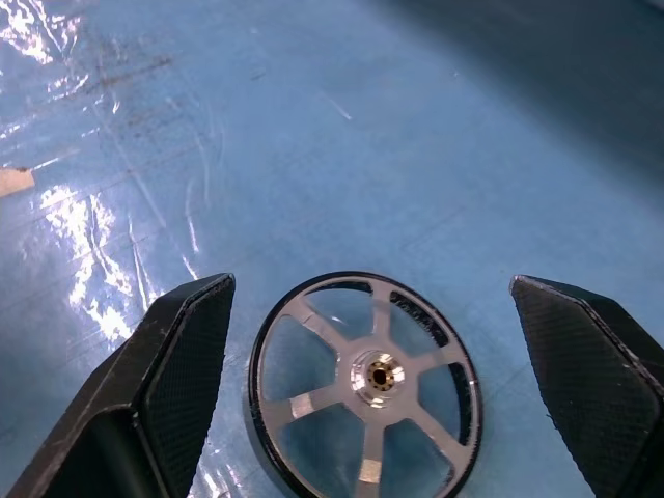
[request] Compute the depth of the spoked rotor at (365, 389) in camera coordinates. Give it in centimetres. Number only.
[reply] 13.2
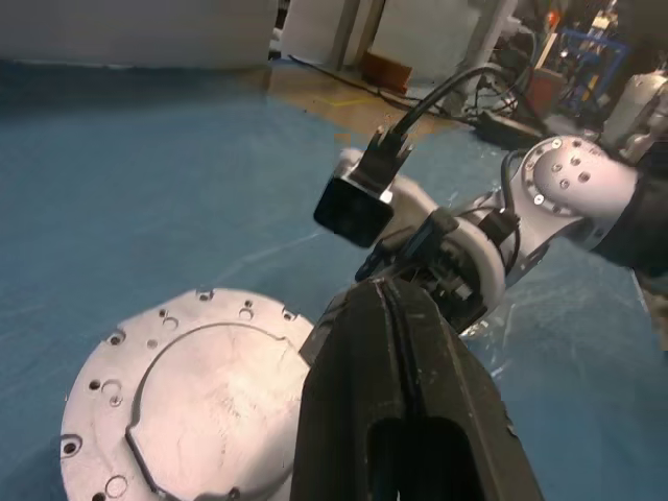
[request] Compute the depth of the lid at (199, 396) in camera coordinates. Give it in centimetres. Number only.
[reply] 13.2
